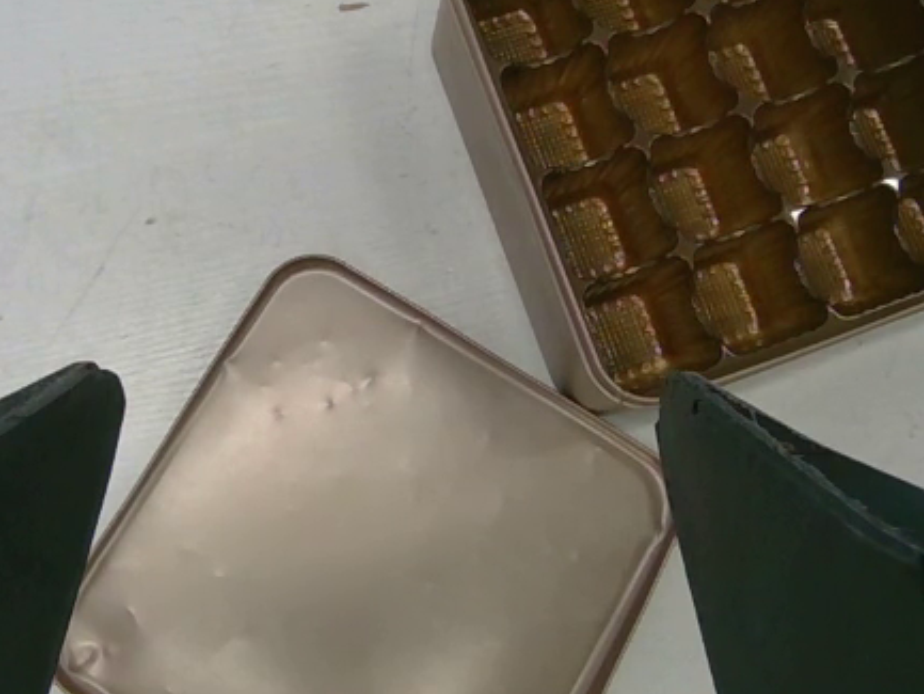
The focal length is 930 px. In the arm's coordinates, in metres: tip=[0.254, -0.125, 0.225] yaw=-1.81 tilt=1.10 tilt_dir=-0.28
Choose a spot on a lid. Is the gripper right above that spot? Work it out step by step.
Lid: pixel (370, 551)
Where the gripper would land: (357, 444)
Gap right in the picture ≈ 0.007 m
Gap up in the picture ≈ -0.041 m
Picture right, in the arm's axes = (cos(yaw), sin(yaw)) = (cos(-1.81), sin(-1.81)) = (-0.237, -0.972)
Picture up, in the arm's axes = (-sin(yaw), cos(yaw)) = (0.972, -0.237)
Move = gap right × picture right + gap up × picture up = 0.007 × (-0.237, -0.972) + (-0.041) × (0.972, -0.237) = (-0.042, 0.003) m
Goal = tip + move = (0.254, -0.125) + (-0.042, 0.003) = (0.212, -0.122) m
Length of the move = √((-0.042)² + 0.003²) = 0.042 m
Lined up (within 0.02 m)? 0.042 ≥ 0.02, so no
